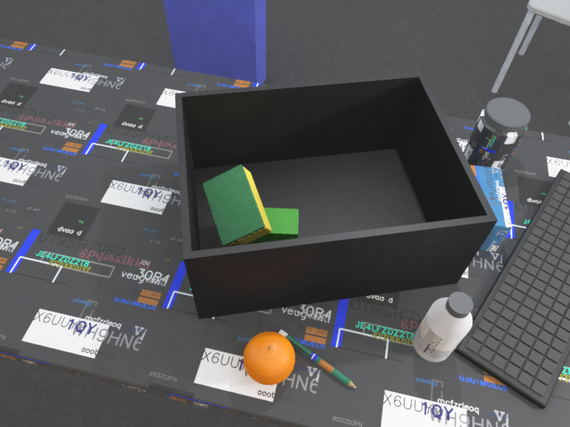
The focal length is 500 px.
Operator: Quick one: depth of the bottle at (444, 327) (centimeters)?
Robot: about 62.6 centimetres
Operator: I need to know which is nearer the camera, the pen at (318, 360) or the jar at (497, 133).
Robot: the pen
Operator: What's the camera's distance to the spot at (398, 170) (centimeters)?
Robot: about 90.8 centimetres
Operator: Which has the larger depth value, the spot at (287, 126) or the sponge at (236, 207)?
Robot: the spot at (287, 126)
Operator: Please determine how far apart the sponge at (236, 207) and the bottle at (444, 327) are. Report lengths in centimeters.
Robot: about 32.0 centimetres
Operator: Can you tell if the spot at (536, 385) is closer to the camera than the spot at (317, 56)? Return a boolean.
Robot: true
